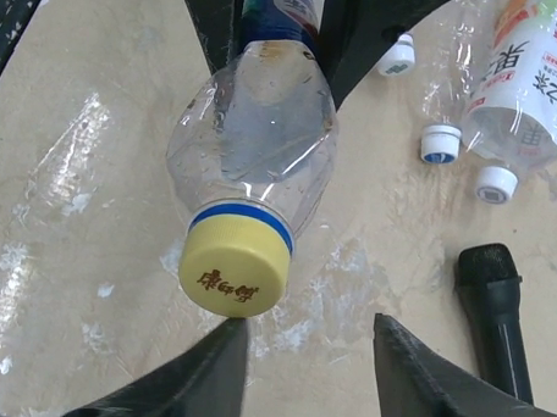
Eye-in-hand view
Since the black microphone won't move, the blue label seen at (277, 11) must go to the right in the image to meet it.
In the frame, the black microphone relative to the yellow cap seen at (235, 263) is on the right.
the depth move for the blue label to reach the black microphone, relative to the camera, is farther
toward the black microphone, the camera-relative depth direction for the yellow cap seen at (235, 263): farther
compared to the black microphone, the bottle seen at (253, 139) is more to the left in this shot.
